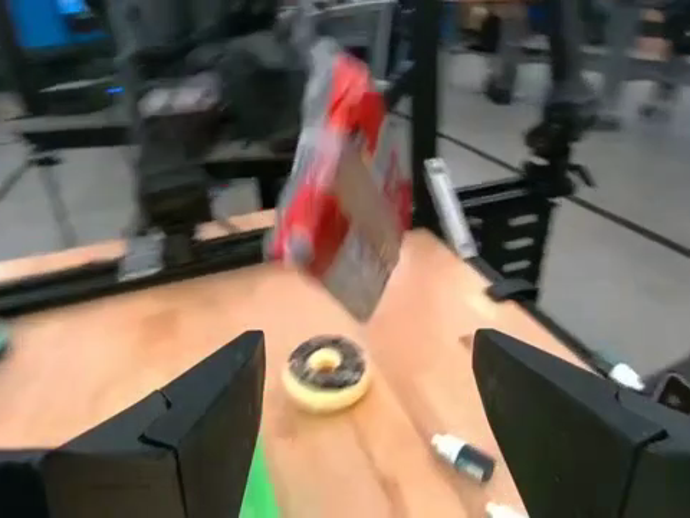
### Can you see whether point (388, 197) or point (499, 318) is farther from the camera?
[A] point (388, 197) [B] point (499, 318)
[B] point (499, 318)

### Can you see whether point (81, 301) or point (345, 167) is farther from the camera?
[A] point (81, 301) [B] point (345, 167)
[A] point (81, 301)

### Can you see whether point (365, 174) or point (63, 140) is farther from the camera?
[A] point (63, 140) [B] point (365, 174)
[A] point (63, 140)

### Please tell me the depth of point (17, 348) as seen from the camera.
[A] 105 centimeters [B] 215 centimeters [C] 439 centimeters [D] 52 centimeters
[D] 52 centimeters

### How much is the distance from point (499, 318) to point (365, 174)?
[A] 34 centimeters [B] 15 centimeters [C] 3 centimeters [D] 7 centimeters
[A] 34 centimeters

